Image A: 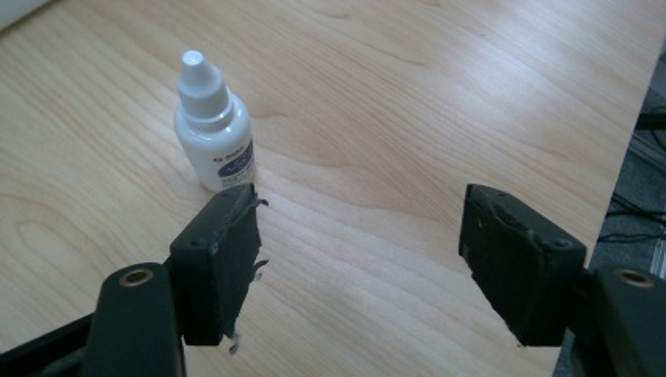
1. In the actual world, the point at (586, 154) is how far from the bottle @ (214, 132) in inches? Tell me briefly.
Around 9.3 in, point to point.
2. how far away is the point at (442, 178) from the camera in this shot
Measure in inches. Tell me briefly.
Roughly 8.0 in from the viewpoint.
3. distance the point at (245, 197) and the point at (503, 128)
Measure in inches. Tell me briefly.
Looks like 7.6 in.
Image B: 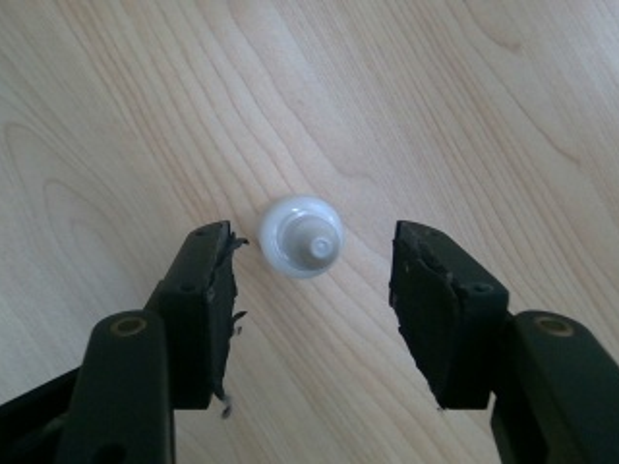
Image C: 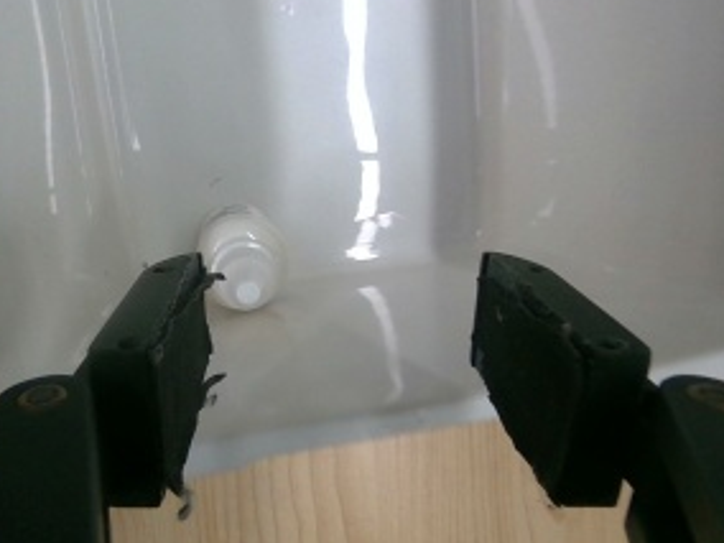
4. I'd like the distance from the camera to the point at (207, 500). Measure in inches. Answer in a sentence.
The point at (207, 500) sits about 9.5 in away.
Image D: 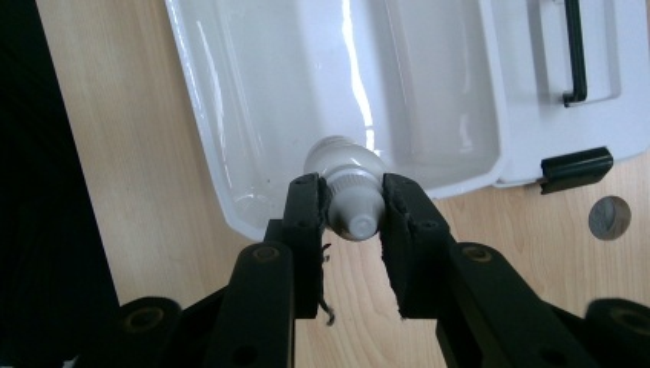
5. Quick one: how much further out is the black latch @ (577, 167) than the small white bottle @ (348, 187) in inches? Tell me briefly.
Roughly 8.5 in farther from the camera.
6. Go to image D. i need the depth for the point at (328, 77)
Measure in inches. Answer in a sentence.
The depth is 12.2 in.
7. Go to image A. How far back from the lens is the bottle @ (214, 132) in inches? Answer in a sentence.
It's 5.2 in away.
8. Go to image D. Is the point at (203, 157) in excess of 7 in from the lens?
Yes
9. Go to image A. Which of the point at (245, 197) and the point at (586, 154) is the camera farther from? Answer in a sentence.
That's the point at (586, 154).
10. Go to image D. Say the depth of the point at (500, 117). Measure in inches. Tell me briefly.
About 7.9 in.
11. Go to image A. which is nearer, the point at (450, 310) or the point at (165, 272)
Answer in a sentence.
The point at (165, 272) sits closer.
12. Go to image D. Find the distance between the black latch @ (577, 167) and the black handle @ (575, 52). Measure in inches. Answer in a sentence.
It comes to 4.1 in.
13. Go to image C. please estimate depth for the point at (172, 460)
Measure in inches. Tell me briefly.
Maybe 2.9 in.
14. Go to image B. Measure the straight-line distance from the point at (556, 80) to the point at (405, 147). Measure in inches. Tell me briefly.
Straight line: 3.3 in.
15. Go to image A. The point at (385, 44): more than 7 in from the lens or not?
Yes
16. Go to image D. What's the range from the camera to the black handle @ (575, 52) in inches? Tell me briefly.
Somewhere near 11.7 in.
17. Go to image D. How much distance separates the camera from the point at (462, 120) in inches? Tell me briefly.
10.0 in.
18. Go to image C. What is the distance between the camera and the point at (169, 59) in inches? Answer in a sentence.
The camera is 8.1 in from the point at (169, 59).
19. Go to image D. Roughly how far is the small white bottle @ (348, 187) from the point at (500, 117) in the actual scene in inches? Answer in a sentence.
It's about 5.9 in.
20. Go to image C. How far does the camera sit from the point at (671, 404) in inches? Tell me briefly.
Roughly 2.7 in.
